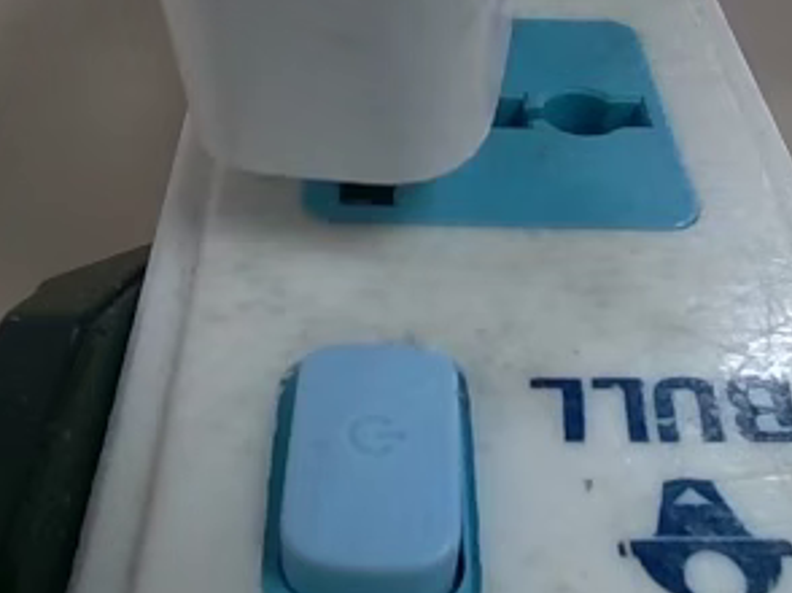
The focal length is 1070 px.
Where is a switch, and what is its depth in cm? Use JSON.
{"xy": [373, 473], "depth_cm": 6.5}
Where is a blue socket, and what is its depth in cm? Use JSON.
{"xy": [588, 119], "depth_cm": 10.1}
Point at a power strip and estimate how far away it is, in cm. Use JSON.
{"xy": [669, 335], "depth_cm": 7.7}
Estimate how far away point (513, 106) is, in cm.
9.9
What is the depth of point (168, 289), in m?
0.079
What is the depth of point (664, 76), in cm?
10.3
